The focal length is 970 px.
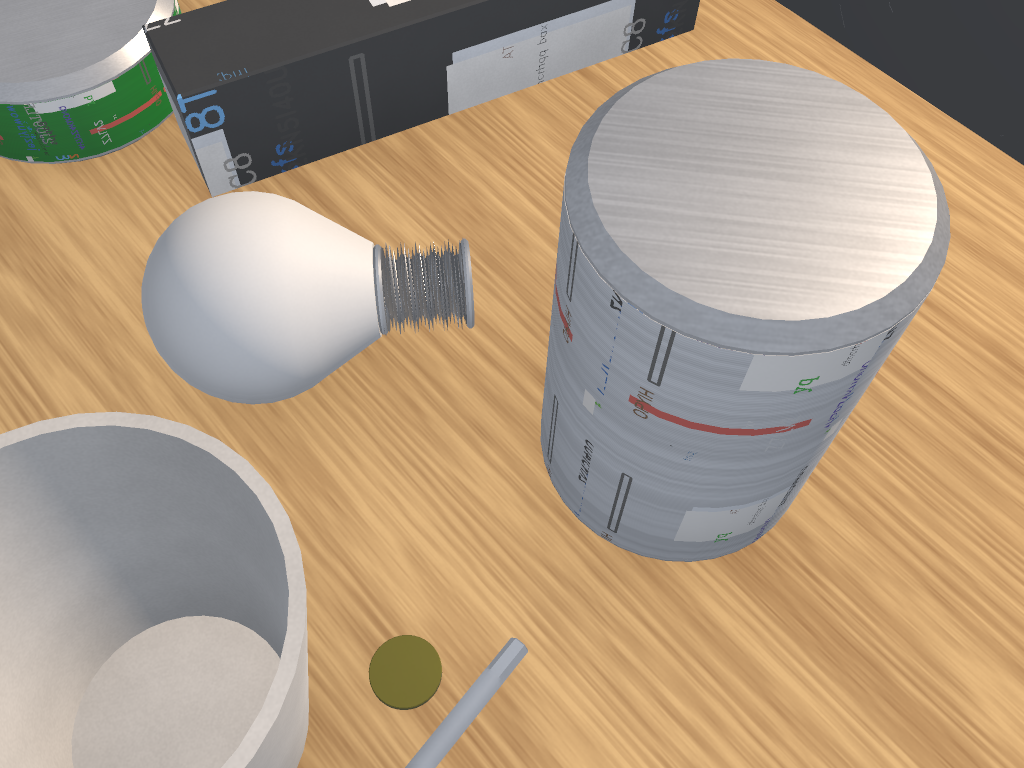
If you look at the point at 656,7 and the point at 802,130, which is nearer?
the point at 802,130

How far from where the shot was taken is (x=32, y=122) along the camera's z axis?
0.308 m

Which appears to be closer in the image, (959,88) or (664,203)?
(664,203)

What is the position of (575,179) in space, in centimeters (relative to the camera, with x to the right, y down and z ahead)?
(1.2, -3.9, 18.6)

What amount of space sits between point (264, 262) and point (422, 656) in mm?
106

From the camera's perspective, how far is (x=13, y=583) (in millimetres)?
204

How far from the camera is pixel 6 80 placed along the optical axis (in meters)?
0.300

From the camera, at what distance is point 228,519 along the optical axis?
201mm

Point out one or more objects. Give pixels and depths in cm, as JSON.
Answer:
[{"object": "can", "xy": [726, 296], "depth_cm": 17.0}, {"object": "bulb", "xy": [284, 295], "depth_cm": 24.2}]

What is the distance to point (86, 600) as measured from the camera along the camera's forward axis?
22.4cm

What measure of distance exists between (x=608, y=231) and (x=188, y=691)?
15.3 cm

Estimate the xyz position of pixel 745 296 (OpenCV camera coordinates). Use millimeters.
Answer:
(41, -15, 170)

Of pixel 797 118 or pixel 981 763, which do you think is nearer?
pixel 797 118

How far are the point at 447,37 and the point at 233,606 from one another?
0.190m

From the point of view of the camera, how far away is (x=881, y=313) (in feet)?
0.561

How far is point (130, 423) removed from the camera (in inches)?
7.32

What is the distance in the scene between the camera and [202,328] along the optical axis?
9.45 inches

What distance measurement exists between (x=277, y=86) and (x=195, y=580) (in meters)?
0.154
